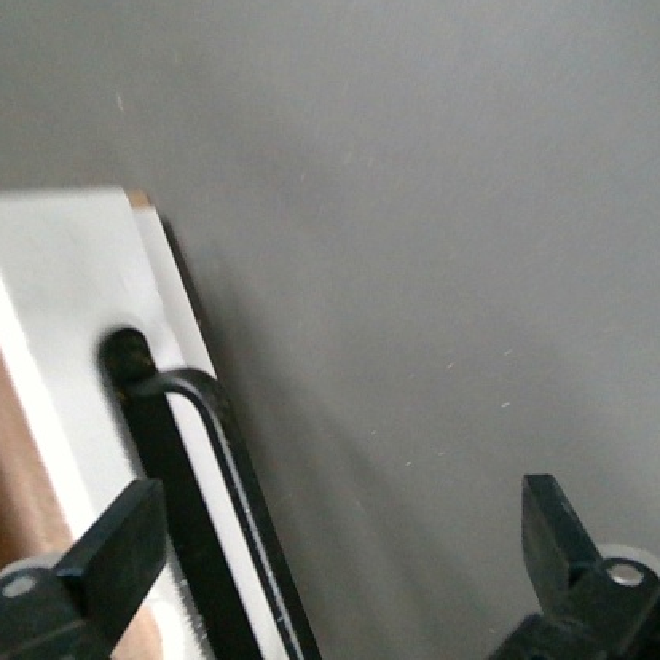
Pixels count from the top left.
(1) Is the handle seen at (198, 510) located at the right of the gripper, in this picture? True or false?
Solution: false
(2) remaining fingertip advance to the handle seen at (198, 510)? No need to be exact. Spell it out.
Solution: five centimetres
